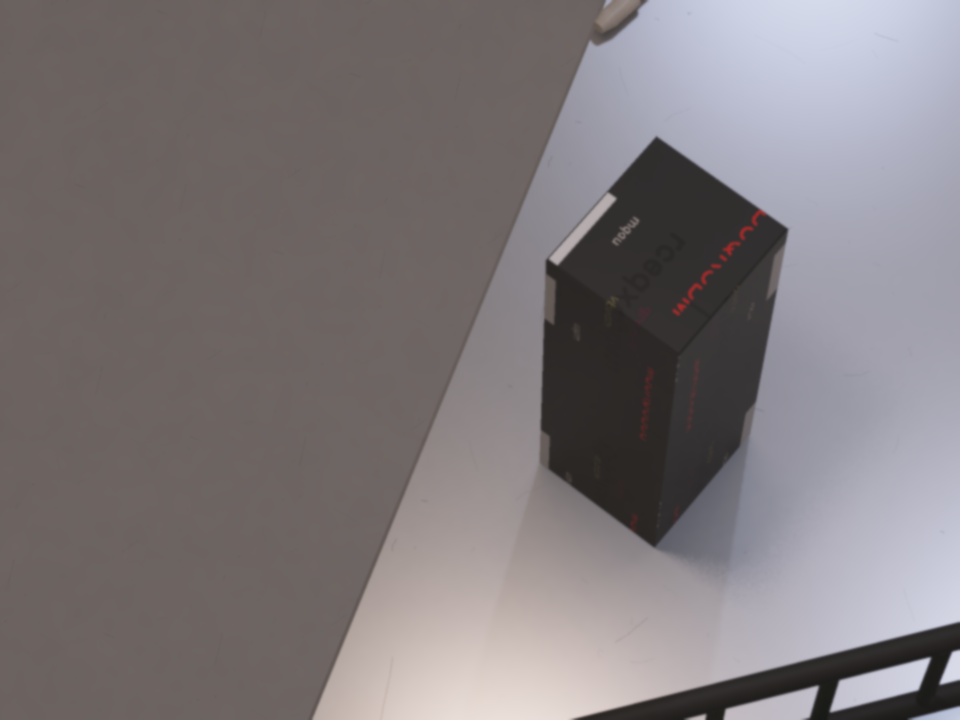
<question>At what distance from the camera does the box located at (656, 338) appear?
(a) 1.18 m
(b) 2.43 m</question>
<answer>(a)</answer>
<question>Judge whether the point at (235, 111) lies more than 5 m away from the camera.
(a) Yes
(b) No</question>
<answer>(b)</answer>
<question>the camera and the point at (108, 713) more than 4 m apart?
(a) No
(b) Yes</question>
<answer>(a)</answer>
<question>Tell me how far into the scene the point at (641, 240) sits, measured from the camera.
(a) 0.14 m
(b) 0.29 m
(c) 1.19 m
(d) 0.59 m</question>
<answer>(c)</answer>
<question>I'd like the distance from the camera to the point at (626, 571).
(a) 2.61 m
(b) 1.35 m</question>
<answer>(b)</answer>
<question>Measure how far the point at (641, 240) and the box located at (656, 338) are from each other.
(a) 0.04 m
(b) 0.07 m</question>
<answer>(a)</answer>
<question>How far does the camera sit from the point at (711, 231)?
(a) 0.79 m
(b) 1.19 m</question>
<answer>(b)</answer>
